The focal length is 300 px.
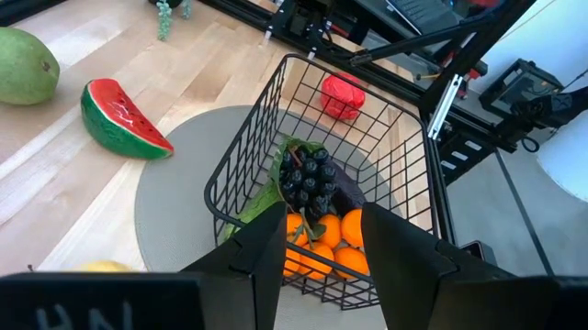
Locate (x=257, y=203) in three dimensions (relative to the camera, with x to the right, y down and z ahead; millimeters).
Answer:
(-44, 39, 336)

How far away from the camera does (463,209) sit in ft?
6.92

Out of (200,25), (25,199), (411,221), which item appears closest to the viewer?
(25,199)

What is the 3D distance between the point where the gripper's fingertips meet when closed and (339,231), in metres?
0.27

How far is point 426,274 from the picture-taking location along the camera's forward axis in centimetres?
6.1

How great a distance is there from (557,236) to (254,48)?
9.369 ft

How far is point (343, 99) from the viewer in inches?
21.64

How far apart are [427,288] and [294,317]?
0.30 m

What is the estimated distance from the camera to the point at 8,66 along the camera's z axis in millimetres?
310

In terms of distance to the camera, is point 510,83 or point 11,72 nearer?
point 11,72

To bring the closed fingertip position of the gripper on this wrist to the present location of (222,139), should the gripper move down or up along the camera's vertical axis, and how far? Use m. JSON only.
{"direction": "up", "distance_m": 0.062}

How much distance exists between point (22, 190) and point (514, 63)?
165.37 inches

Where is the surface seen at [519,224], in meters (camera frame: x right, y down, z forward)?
(1.723, 0.432, 2.277)

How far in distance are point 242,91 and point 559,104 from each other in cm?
74.3

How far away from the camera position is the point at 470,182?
7.807ft

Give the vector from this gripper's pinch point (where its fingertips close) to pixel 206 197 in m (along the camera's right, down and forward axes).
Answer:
(-0.082, 0.004, 0.126)

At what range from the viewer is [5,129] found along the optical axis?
328 mm

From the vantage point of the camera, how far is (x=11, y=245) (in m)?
0.27

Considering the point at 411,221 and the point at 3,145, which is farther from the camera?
the point at 411,221

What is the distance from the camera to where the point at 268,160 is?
451mm

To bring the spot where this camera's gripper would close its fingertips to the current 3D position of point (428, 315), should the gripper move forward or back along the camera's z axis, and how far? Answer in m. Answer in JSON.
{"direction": "back", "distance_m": 0.049}

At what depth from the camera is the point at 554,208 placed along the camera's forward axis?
2632mm

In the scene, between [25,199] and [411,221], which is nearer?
[25,199]

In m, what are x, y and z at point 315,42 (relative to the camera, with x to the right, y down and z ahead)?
(0.044, -0.295, 0.695)

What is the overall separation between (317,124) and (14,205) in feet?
1.40

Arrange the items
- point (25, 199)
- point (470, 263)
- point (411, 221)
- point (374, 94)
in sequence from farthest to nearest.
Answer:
point (411, 221) > point (374, 94) > point (25, 199) > point (470, 263)

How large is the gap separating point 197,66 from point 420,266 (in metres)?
0.55
